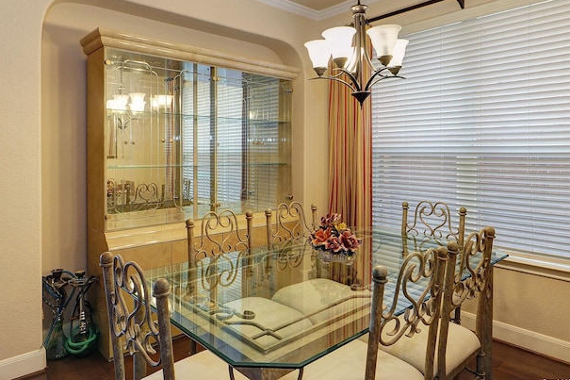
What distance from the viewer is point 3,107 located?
2.24 meters

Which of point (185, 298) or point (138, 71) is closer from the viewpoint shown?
point (185, 298)

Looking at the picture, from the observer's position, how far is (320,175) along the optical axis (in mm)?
4110

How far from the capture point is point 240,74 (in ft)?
11.1

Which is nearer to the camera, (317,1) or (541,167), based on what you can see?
(541,167)

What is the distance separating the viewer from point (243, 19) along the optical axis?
3381 mm

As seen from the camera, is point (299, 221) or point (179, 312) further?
point (299, 221)

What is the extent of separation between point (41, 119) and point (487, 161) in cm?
325

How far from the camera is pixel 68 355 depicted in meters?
2.62

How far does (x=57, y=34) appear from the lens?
2697 mm

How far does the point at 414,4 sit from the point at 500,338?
2.71 metres

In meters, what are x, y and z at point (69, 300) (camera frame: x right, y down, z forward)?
(-1.46, 0.74, 2.60)

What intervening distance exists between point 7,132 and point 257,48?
7.82ft

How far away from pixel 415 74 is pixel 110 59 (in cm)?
240

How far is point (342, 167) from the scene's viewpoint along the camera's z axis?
383cm

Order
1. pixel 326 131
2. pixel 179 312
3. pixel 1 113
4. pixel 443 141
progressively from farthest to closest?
pixel 326 131
pixel 443 141
pixel 1 113
pixel 179 312

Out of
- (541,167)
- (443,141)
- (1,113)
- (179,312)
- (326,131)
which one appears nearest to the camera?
(179,312)

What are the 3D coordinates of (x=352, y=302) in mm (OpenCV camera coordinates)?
(303, 501, 1734)

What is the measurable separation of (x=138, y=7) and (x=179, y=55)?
458 millimetres

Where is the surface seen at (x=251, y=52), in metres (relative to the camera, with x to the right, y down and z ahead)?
(-0.34, -1.36, 3.83)

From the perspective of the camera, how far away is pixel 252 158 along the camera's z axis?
3637 millimetres

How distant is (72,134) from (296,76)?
209 cm

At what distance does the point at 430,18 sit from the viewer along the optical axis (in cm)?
317
